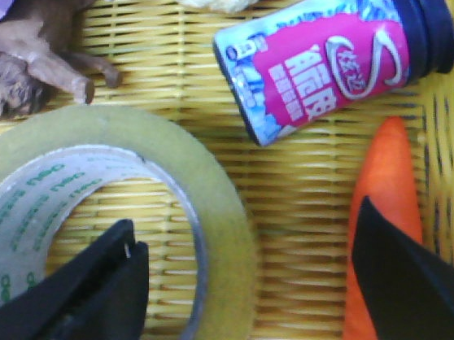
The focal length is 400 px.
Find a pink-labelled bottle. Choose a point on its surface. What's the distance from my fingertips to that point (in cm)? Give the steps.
Where the fingertips would meet: pixel (249, 245), depth: about 11.7 cm
Pink-labelled bottle: pixel (332, 54), depth: about 14.3 cm
Ahead = object depth - fingertip depth = 14.3 - 11.7 = 2.6 cm
Right of the fingertips: about 3.0 cm
Down from the fingertips: about -6.1 cm
Distance = sqrt(ahead^2 + right^2 + down^2) = sqrt(2.6^2 + 3.0^2 + (-6.1)^2) = 7.3 cm
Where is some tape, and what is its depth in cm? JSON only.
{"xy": [222, 194], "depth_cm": 12.8}
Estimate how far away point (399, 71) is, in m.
0.148
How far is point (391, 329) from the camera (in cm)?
9.2
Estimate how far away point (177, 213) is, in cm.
17.9
